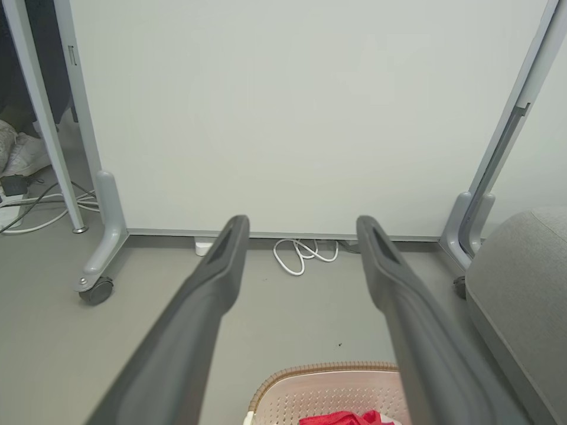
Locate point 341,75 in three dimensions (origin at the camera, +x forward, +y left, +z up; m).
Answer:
(0.608, -0.125, 0.298)

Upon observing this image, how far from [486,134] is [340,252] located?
1.702 feet

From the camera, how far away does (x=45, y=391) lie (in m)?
0.527

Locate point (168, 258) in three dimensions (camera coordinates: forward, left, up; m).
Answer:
(0.828, 0.312, -0.125)

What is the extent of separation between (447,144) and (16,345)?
1043mm

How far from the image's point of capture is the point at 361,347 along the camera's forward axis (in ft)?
2.040

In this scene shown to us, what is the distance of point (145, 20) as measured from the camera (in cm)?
55.2

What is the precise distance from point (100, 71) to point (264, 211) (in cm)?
46.5

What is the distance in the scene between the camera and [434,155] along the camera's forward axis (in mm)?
713

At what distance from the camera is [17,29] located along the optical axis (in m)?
0.652

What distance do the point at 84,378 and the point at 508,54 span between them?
1092 mm

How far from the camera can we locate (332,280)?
2.590 ft

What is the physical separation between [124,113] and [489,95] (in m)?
0.840

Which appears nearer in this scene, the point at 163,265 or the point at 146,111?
the point at 146,111

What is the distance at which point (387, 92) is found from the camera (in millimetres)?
628

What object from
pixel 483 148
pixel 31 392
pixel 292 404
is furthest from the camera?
pixel 483 148

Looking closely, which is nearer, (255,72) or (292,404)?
(292,404)

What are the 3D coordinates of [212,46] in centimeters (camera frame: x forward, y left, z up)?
(57.7, 14.0, 33.1)

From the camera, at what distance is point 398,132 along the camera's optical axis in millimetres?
678

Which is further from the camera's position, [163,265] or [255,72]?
[163,265]

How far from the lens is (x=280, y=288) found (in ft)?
2.477

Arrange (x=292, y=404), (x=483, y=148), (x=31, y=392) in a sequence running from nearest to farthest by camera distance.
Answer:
(x=292, y=404)
(x=31, y=392)
(x=483, y=148)

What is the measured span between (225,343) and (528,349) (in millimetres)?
565
